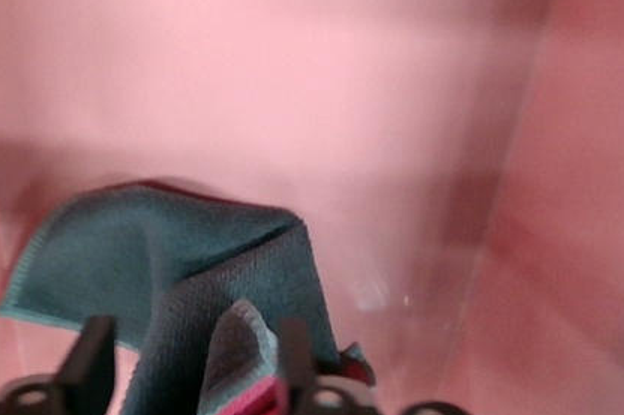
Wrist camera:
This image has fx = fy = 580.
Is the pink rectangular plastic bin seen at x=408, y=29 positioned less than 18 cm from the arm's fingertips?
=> Yes.
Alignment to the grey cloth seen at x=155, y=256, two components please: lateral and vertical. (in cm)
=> 2.3 cm left; 0.2 cm up.
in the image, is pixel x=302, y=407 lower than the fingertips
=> Yes.
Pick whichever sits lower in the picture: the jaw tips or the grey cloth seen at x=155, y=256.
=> The jaw tips.
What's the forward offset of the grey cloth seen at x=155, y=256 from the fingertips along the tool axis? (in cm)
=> 8.0 cm.
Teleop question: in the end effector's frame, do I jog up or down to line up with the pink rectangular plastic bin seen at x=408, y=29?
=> Up.
